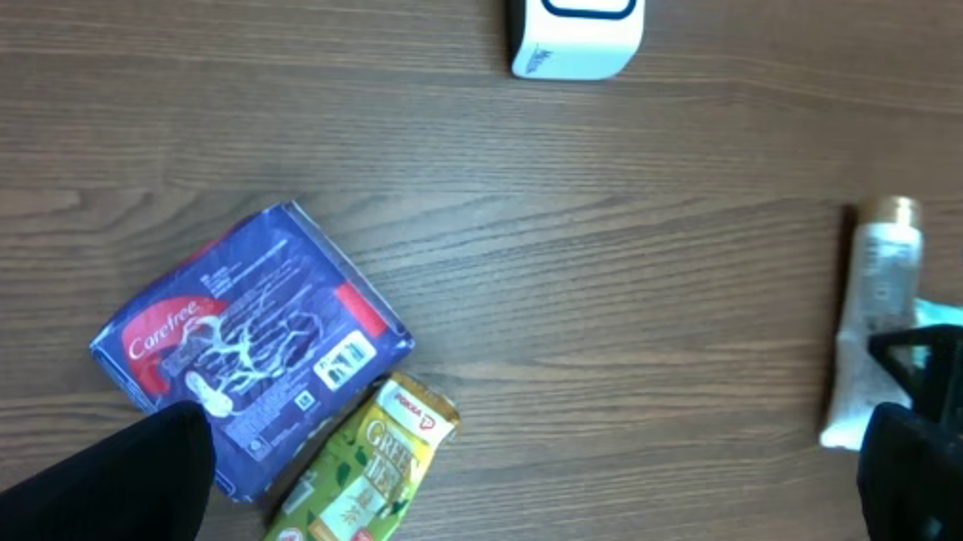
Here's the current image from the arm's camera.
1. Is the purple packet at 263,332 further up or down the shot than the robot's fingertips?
Up
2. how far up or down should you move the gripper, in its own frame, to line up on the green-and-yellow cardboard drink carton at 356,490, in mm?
Down by 233 mm
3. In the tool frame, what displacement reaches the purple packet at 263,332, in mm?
Left by 148 mm, down by 138 mm, forward by 213 mm
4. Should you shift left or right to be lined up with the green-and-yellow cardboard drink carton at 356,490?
Left
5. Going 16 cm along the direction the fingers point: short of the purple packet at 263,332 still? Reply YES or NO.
YES
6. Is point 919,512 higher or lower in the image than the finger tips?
Lower
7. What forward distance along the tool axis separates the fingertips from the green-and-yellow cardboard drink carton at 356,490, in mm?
186 mm
